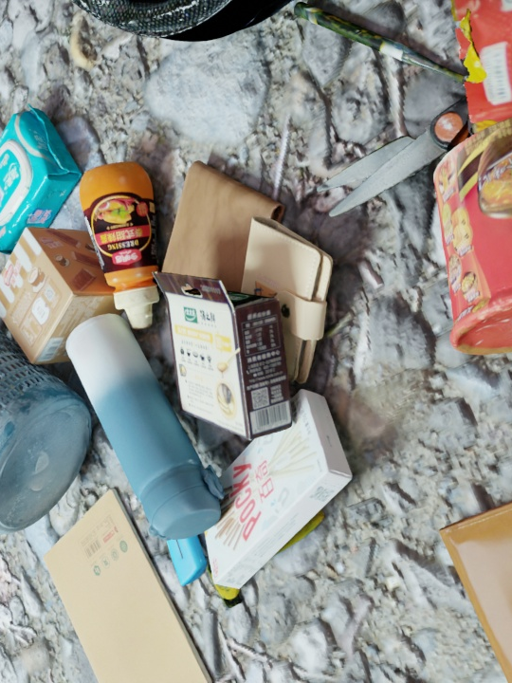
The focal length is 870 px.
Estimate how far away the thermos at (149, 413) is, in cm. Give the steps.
Opposite edges: (93, 317), (199, 534)
True size parallel to the image plane ≈ 21.1 cm
Size in pixels = √((199 − 93)² + (534 − 317)²) = 242 px
Distance = focal length × true size / size in pixels = 870 × 21.1 / 242 = 75.9 cm
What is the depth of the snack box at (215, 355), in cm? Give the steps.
Opposite edges: (215, 278), (249, 439)
True size parallel to the image plane ≈ 13.1 cm
Size in pixels = √((249 − 215)² + (439 − 278)²) = 165 px
Distance = focal length × true size / size in pixels = 870 × 13.1 / 165 = 69.1 cm
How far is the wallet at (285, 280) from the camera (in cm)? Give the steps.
Opposite edges: (307, 240), (289, 377)
True size parallel to the image plane ≈ 10.9 cm
Size in pixels = √((307 − 289)² + (377 − 240)²) = 138 px
Distance = focal length × true size / size in pixels = 870 × 10.9 / 138 = 68.7 cm
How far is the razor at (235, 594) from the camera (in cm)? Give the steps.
Opposite edges: (207, 572), (325, 516)
True size parallel to the image plane ≈ 10.9 cm
Size in pixels = √((325 − 207)² + (572 − 516)²) = 131 px
Distance = focal length × true size / size in pixels = 870 × 10.9 / 131 = 72.4 cm
